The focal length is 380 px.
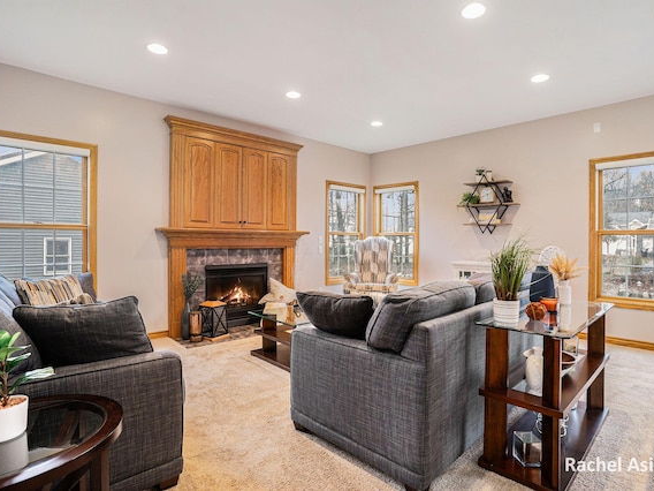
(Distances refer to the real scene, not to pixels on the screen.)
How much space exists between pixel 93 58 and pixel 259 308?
132 inches

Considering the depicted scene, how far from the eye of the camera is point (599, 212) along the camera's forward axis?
4371 millimetres

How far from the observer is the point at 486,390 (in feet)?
6.08

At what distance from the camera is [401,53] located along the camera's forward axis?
3132mm

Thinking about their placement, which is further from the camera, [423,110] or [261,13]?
[423,110]

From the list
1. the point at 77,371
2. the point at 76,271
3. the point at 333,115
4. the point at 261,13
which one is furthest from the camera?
the point at 333,115

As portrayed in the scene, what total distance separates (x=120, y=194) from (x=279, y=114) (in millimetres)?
2050

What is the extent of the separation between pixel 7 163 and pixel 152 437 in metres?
3.40

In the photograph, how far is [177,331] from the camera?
4502mm

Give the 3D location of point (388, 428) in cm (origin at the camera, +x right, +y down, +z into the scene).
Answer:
(29, 85, 177)

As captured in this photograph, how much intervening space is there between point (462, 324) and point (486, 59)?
8.07 feet

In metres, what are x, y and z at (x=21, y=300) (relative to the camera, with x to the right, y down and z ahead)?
(-2.29, 0.41, 2.91)

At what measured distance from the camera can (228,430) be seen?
2.33m

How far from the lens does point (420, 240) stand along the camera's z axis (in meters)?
6.08

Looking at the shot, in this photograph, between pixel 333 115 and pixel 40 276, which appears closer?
pixel 40 276

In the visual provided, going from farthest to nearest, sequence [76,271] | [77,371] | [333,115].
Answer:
[333,115] → [76,271] → [77,371]

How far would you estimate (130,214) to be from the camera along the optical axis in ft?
13.9

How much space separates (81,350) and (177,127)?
346cm

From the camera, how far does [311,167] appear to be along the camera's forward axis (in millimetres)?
5933

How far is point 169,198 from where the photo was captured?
4492 millimetres

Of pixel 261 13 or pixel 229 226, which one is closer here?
pixel 261 13

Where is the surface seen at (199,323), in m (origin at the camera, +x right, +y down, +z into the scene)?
(-1.46, 0.89, 4.40)

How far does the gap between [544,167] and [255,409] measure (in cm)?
437
